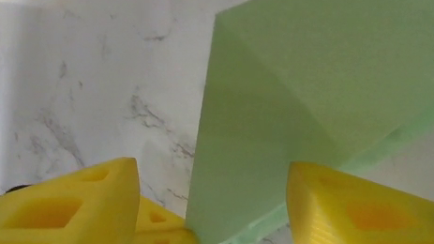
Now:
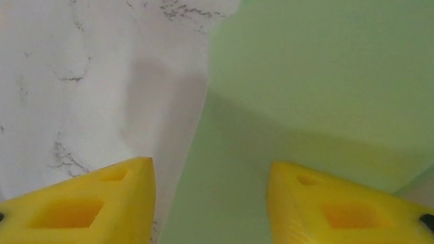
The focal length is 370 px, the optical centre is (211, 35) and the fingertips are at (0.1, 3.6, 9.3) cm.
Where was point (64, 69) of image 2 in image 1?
[148, 30]
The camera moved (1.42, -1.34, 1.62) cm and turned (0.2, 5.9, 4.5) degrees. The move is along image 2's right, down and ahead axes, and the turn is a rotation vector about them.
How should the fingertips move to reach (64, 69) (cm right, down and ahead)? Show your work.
Match in image 1: (148, 30)
Lens distortion: small
Corrected for the turn = (148, 30) rotated by (-0.2, -5.9, -4.5) degrees = (108, 38)
Parallax in x = 108 - 64 = 44 px
Pixels from centre = 108 - 211 = -103 px
Depth = (focal length * move right - pixels from centre * move ahead) / parallax = (370 * 1.42 - (-103) * 1.62) / 44 = (525.4 - (-166.86)) / 44 = 692.26 / 44 = 15.7 cm
Right of the camera = (x - centre x) * depth / focal length = (64 - 211) * 15.7 / 370 = -6.2 cm
Down from the camera = (y - centre y) * depth / focal length = (69 - 35) * 15.7 / 370 = 1.4 cm
Offset = (right, down, depth) - fingertips = (-6.2, 1.4, 15.7) - (0.1, 3.6, 9.3) = (-6.3, -2.2, 6.4) cm
Between the fingers? no
